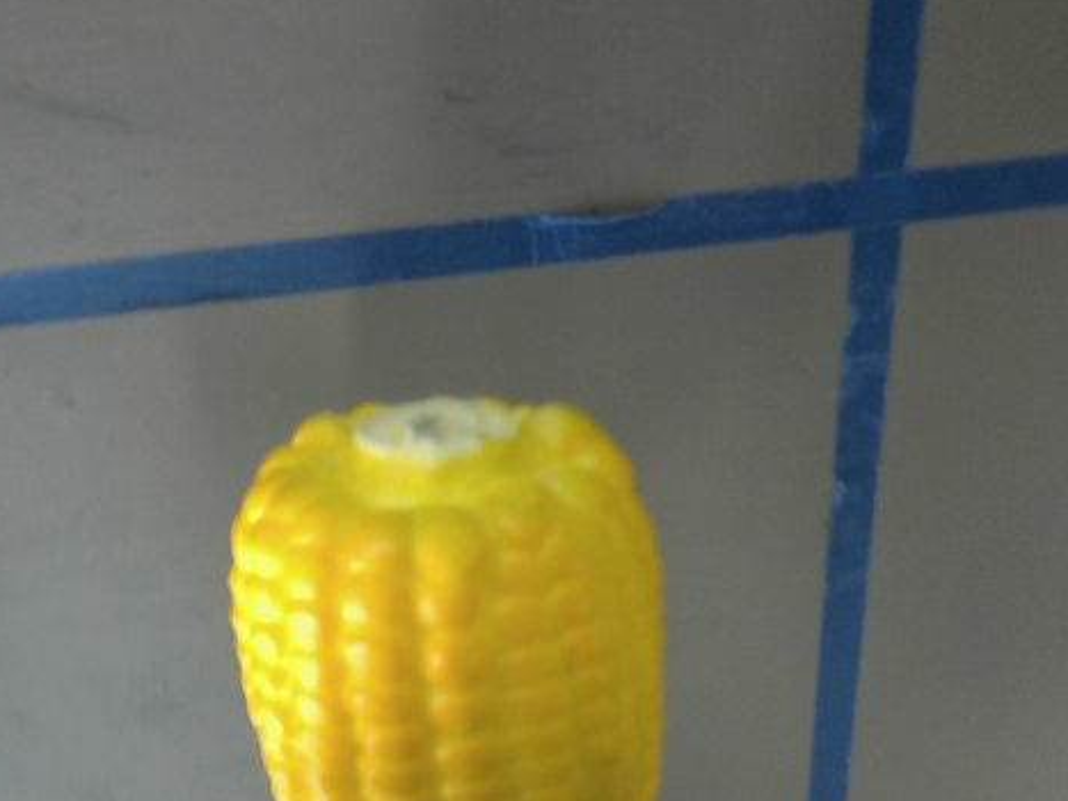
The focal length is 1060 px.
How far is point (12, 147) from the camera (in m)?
0.18
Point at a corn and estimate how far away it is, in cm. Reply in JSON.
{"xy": [449, 623], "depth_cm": 11.2}
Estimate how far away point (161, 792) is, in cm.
23.6
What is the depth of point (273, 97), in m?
0.18
